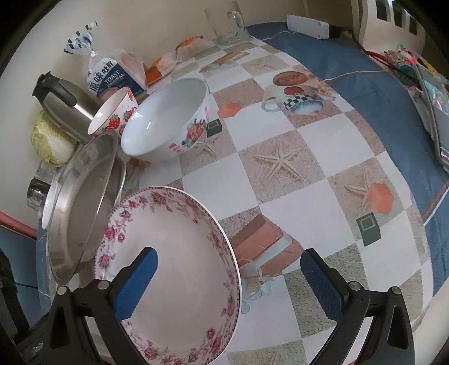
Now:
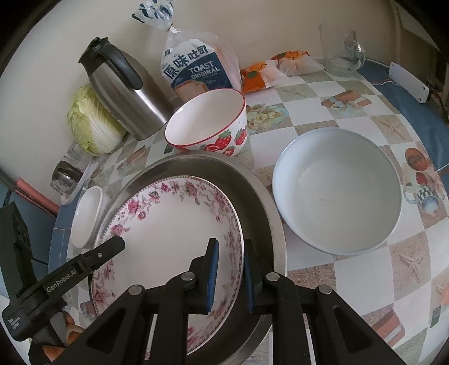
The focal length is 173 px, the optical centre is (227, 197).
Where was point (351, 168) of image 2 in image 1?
[186, 104]
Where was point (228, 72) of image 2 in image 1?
[131, 74]
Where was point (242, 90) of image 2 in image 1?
[145, 84]
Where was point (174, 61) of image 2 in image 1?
[94, 78]
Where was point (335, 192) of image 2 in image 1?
[176, 125]
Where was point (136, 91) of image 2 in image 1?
[75, 107]
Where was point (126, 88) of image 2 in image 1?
[68, 106]
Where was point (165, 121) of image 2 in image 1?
hidden
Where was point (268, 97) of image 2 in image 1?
[163, 82]
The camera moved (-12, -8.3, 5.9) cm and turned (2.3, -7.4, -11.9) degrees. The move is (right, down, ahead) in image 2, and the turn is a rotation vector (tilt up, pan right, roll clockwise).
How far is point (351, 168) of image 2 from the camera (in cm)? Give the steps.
Same point in image 1: (186, 104)
Lens distortion: too large to triangulate
Depth by eye ≈ 13.2 cm
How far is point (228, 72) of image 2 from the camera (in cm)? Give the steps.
Same point in image 1: (131, 74)
Lens distortion: too large to triangulate
Depth by eye ≈ 24.2 cm
